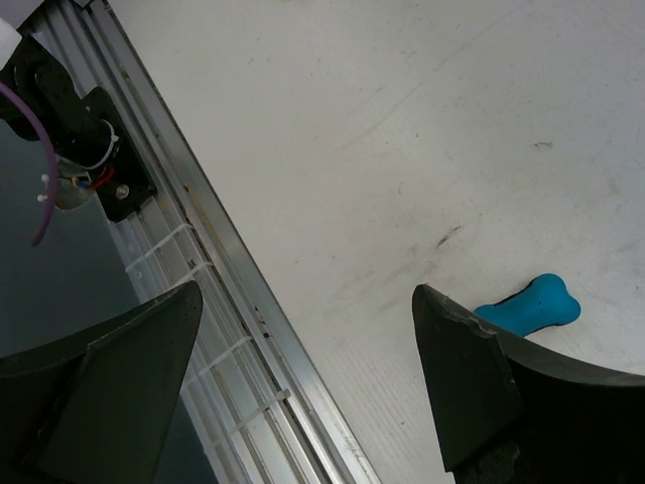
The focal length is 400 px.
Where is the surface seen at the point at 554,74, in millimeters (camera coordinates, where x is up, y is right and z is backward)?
(153, 204, -344)

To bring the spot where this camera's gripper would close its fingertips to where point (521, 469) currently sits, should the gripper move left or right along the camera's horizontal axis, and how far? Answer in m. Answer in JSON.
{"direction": "right", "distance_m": 0.044}

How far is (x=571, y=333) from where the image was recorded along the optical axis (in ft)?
0.979

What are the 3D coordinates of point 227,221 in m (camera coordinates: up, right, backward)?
(0.029, -0.104, -0.428)

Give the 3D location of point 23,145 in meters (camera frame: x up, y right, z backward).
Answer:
(0.150, -0.438, -0.571)

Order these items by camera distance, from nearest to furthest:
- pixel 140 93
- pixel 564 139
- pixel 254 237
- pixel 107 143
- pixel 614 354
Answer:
pixel 614 354, pixel 564 139, pixel 254 237, pixel 107 143, pixel 140 93

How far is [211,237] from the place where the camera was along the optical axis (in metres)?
0.434

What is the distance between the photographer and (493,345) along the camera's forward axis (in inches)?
3.46

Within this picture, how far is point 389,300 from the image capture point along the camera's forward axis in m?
0.349

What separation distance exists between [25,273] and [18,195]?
0.398 feet

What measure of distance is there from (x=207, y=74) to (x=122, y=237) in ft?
0.734

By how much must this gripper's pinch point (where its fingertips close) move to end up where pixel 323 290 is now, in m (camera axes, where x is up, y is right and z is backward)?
(-0.024, 0.006, -0.222)

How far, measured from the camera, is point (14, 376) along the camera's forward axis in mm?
62

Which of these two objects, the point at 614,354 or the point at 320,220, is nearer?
the point at 614,354

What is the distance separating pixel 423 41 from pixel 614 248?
25.8cm

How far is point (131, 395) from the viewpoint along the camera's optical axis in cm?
9.7

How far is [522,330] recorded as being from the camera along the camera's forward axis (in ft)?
0.961

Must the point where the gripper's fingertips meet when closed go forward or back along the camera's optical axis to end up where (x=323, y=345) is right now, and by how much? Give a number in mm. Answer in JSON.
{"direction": "forward", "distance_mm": 210}

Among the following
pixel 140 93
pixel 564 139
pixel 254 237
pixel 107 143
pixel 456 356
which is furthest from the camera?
pixel 140 93

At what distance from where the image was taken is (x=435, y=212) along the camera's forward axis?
1.156 ft

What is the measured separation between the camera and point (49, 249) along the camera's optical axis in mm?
507

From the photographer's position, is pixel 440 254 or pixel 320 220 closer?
pixel 440 254

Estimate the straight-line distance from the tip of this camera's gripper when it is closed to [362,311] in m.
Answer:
0.214

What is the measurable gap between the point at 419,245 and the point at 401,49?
205 mm

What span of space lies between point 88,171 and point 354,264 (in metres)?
0.354

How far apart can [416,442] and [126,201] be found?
40.5 cm
